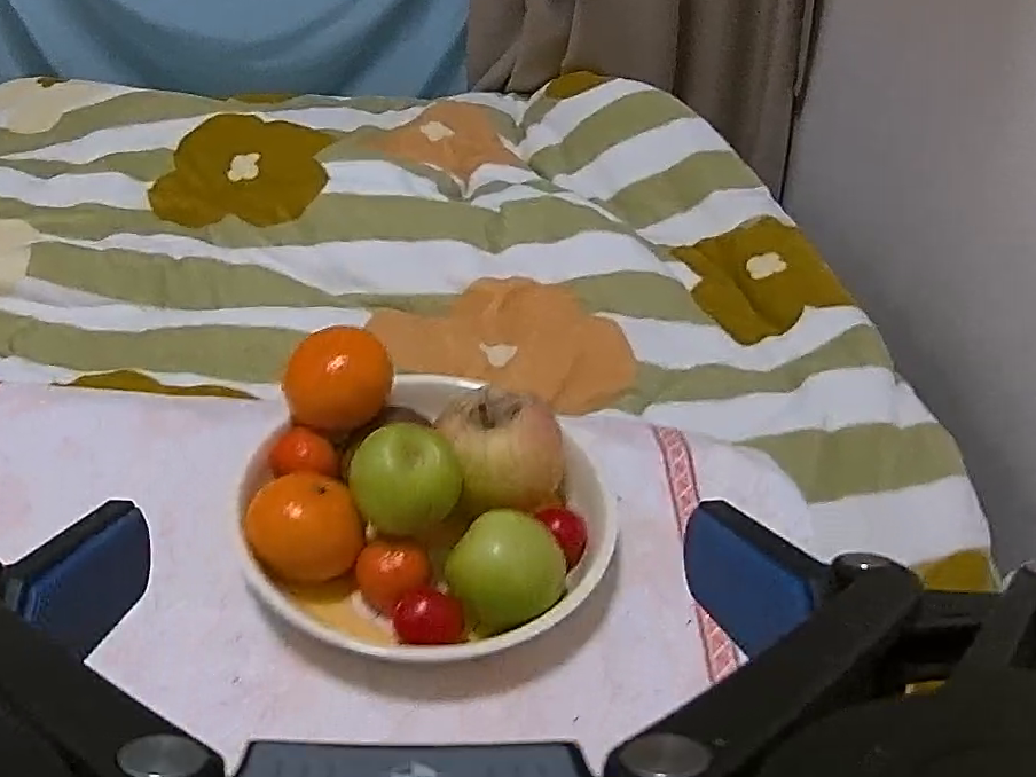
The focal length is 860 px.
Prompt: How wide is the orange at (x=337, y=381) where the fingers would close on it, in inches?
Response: 2.4

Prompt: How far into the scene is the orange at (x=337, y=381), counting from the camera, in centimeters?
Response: 45.8

